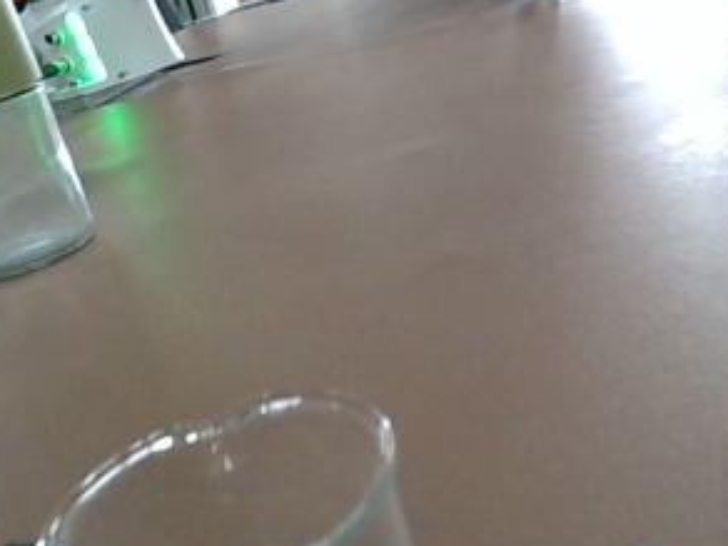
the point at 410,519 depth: 217 millimeters.
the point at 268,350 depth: 323 millimeters.
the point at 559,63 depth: 613 millimeters.
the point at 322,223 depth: 434 millimeters.
